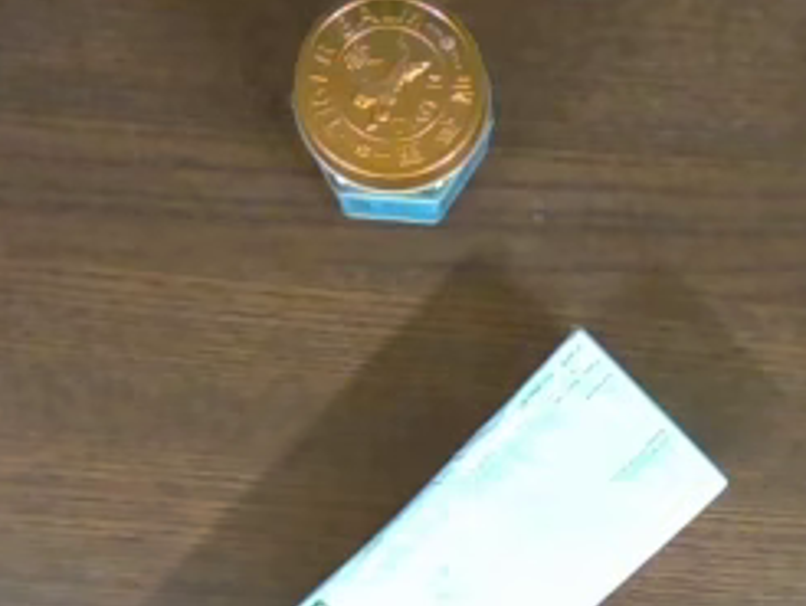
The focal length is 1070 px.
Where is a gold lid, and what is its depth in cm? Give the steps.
Pixel: (391, 86)
Endpoints: (296, 93), (489, 93)
Apparent size = 489 - 296 = 193 px
Real size ~ 3.9 cm
Depth = focal length * real size / apparent size = 1070 * 3.9 / 193 = 21.6 cm
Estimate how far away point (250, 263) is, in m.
0.264
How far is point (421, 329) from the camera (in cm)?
26.9
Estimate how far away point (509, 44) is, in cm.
27.1
